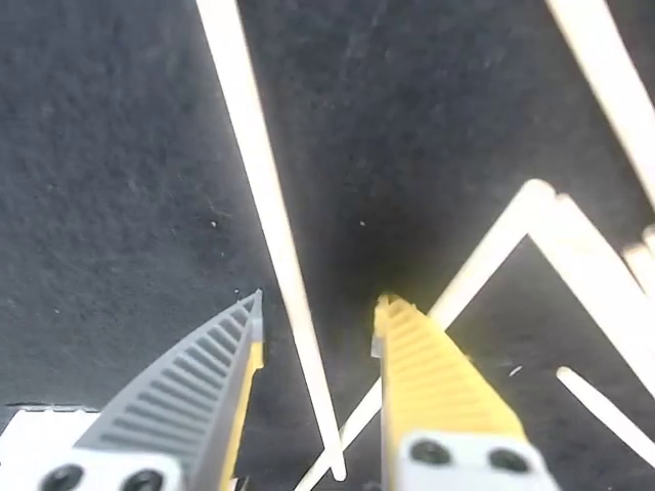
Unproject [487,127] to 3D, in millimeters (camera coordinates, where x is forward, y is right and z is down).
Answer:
(93, 32, -24)

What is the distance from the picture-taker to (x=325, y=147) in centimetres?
10.0

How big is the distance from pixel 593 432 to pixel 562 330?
59 millimetres

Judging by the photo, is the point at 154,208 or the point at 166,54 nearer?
the point at 166,54

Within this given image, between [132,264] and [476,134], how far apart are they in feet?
0.318

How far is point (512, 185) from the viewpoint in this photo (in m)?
0.101

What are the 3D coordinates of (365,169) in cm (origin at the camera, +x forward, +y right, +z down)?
(10.3, 0.8, -1.7)

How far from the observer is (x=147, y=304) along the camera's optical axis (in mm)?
142

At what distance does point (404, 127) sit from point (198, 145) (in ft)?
0.150

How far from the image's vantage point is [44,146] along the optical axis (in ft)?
0.353

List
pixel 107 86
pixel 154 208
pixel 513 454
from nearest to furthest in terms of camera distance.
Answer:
1. pixel 513 454
2. pixel 107 86
3. pixel 154 208

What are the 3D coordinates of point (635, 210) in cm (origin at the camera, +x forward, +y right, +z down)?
(10.2, 6.8, -0.8)

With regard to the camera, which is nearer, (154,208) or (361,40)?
(361,40)

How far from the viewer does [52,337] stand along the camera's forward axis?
0.522 ft

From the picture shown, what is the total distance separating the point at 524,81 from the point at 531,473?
0.068 metres

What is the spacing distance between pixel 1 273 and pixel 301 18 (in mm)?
119

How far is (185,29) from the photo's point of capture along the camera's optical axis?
87 millimetres

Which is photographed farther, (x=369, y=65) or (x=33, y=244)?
(x=33, y=244)

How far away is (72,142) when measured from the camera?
0.106 metres

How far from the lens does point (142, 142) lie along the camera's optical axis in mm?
104

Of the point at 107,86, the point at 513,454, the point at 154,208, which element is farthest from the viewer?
the point at 154,208

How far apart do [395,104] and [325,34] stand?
1.9 cm

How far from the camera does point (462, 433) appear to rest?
0.262 ft
